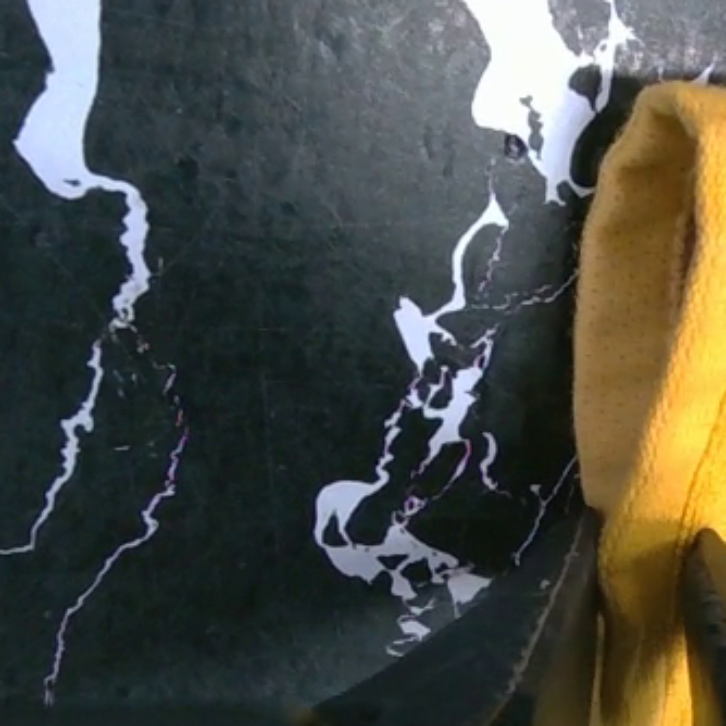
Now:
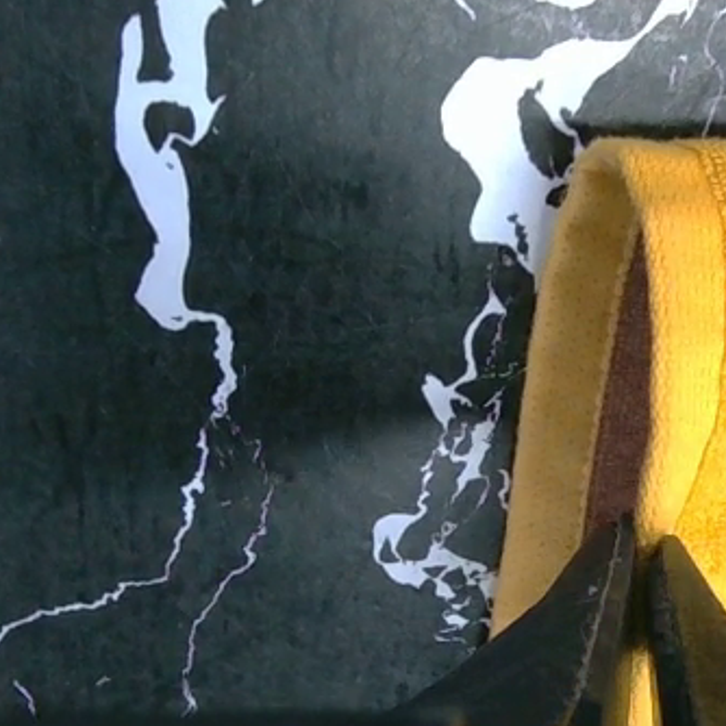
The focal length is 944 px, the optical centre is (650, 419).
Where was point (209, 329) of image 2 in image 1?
[116, 202]
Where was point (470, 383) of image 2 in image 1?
[456, 314]
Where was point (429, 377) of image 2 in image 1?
[404, 300]
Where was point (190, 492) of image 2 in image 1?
[73, 428]
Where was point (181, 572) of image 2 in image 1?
[52, 540]
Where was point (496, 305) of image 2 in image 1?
[497, 213]
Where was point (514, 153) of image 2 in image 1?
[535, 14]
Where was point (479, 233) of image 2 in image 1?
[482, 116]
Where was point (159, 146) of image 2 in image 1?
out of view
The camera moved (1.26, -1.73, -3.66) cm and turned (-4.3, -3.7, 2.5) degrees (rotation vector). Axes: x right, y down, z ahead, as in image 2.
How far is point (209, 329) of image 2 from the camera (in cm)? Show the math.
In image 1: (116, 202)
Lens distortion: small
Corrected for the turn = (116, 202) rotated by (4.3, 3.7, -2.5) degrees = (174, 157)
Shift in y = 157 − 329 = -172 px
Pixels from centre = 157 − 419 = -262 px
Depth = (focal length × move down − pixels from centre × move ahead) ÷ shift = (944 × (-1.73) − (-262) × (-3.66)) ÷ (-172) = (-1633.12 − 958.92) ÷ (-172) = -2592.04 ÷ (-172) = 15.1 cm
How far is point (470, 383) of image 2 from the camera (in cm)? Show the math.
In image 1: (456, 314)
Lens distortion: small
Corrected for the turn = (456, 314) rotated by (4.3, 3.7, -2.5) degrees = (511, 250)
Shift in y = 250 − 383 = -133 px
Pixels from centre = 250 − 419 = -169 px
Depth = (focal length × move down − pixels from centre × move ahead) ÷ shift = (944 × (-1.73) − (-169) × (-3.66)) ÷ (-133) = (-1633.12 − 618.54) ÷ (-133) = -2251.66 ÷ (-133) = 16.9 cm
